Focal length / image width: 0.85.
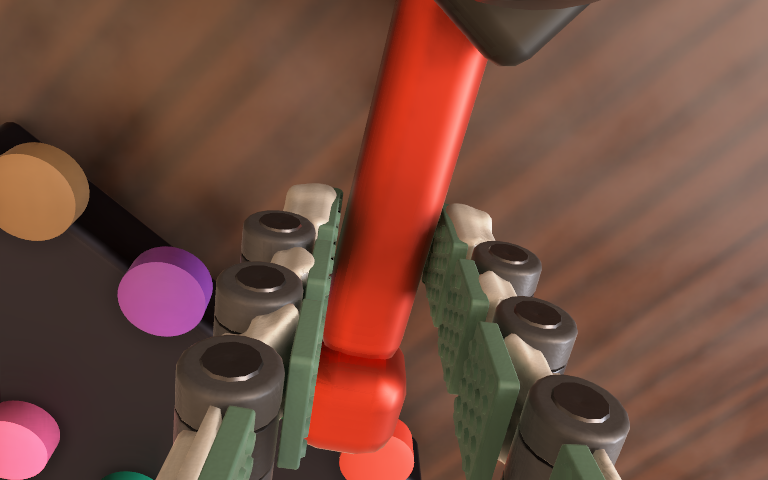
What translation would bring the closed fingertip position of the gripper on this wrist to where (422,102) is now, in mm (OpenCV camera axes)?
(8, -36, -12)

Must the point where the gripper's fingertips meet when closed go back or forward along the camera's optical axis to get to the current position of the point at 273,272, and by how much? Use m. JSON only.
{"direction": "back", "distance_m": 0.035}

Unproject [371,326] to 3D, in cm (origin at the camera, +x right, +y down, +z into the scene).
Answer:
(-0.3, 2.1, 16.2)

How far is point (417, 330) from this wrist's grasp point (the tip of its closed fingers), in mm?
127

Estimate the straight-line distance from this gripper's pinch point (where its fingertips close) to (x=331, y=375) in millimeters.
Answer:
32

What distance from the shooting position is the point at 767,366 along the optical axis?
0.936ft

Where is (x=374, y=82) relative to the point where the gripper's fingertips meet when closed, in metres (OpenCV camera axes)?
(-0.004, -0.062, 0.078)

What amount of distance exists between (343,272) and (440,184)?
32mm

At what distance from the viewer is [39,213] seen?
19.6cm

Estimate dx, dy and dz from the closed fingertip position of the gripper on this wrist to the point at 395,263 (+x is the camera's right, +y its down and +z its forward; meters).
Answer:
(0.002, -0.001, 0.005)

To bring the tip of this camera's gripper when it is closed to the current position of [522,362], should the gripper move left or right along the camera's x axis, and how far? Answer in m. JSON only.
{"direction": "right", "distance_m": 0.022}

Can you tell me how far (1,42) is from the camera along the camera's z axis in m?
0.22

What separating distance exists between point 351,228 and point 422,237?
0.02m

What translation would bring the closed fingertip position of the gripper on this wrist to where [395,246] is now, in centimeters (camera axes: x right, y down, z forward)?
(0.2, -0.6, 0.3)

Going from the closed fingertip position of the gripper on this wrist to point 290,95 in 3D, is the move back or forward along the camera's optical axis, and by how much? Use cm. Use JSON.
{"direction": "forward", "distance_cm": 7.9}

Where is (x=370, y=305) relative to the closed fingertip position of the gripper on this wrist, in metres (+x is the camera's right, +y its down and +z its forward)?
(-0.004, 0.009, 0.009)

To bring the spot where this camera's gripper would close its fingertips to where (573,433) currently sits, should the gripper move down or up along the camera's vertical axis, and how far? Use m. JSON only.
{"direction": "down", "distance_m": 0.020}

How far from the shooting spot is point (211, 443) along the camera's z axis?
0.259ft

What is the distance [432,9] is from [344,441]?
0.11 metres

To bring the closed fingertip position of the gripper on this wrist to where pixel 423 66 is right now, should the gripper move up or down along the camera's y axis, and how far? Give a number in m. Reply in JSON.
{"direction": "up", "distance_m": 0.043}
